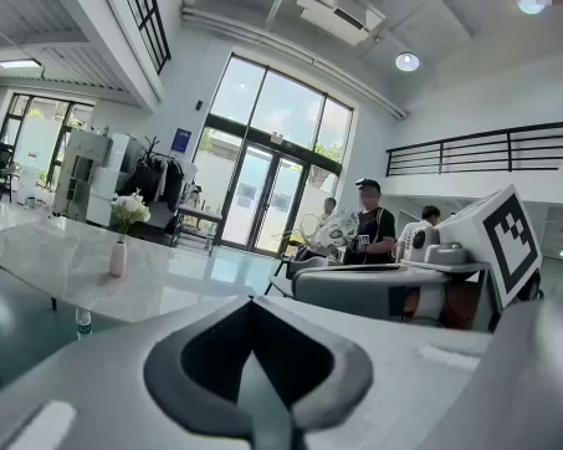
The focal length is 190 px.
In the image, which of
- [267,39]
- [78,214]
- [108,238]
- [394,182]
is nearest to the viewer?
[108,238]

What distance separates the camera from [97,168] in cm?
216.1

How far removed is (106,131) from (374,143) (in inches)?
243.20

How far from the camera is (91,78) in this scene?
1.818 metres

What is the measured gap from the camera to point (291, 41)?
3048 millimetres

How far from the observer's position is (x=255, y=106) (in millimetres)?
3704

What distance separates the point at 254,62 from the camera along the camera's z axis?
3519 millimetres

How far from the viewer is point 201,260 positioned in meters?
0.996

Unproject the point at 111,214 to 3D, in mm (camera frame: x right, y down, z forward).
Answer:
(-2863, -113, 2406)

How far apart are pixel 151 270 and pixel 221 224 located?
10.927 feet

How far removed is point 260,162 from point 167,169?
1.999m

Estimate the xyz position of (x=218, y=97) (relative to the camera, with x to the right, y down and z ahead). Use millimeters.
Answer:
(-1314, -2796, 3391)

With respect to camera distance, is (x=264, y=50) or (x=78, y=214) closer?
(x=78, y=214)

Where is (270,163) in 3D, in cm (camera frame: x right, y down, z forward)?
(-22.8, -138.3, 407.9)

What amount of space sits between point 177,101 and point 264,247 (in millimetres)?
3724

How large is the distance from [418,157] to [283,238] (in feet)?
12.556

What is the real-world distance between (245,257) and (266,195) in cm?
143.6

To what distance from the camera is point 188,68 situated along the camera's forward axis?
9.304 feet

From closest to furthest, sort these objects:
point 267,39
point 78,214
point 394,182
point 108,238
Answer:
point 108,238 < point 78,214 < point 267,39 < point 394,182

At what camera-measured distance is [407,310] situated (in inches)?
4.40

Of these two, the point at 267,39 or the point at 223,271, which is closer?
the point at 223,271

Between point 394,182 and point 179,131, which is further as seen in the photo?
point 394,182

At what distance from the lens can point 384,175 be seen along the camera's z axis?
4875 mm
